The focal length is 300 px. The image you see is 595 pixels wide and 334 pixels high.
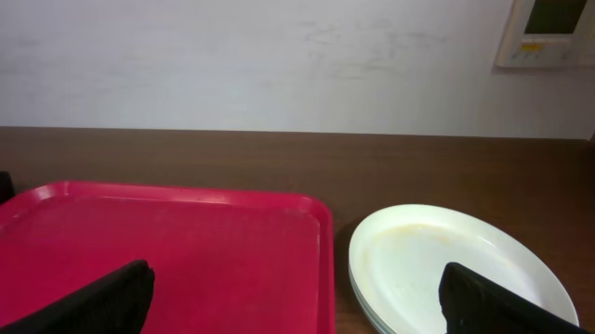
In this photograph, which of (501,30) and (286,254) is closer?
(286,254)

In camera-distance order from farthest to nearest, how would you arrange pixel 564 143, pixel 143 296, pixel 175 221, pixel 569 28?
1. pixel 564 143
2. pixel 569 28
3. pixel 175 221
4. pixel 143 296

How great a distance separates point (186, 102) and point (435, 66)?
498 mm

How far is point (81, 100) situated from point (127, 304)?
0.707 m

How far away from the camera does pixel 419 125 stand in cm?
62.5

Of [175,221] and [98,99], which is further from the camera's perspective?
[98,99]

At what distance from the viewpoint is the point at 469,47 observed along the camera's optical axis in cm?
55.0

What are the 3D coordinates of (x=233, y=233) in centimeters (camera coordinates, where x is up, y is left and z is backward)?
(-8.1, 7.3, -36.0)

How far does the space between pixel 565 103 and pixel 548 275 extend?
493 mm

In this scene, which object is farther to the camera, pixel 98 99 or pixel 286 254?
pixel 98 99

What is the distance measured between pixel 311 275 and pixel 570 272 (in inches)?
10.79

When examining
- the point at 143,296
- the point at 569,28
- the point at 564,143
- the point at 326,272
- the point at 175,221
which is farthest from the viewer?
the point at 564,143

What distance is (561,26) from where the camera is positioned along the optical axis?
0.525 m

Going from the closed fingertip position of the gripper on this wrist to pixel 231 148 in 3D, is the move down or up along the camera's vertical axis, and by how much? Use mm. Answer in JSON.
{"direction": "up", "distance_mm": 67}

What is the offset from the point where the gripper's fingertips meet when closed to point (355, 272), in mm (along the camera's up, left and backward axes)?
(-66, -58, -190)

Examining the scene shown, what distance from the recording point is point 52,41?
57.9 cm

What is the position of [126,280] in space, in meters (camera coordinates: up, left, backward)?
(-0.031, 0.046, -0.081)

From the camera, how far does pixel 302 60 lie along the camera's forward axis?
573 mm

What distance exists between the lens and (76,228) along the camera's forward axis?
362 mm

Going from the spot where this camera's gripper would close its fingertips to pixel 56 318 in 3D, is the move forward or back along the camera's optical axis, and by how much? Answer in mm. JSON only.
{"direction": "back", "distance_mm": 36}

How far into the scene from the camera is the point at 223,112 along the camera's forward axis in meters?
0.629

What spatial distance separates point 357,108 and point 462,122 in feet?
0.722

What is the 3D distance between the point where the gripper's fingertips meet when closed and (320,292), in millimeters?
210

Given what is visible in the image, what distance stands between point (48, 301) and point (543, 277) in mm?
455

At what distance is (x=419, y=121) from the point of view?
0.620m

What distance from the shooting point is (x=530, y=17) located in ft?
1.706

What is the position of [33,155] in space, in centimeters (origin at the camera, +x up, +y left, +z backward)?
(1.8, 45.3, -51.7)
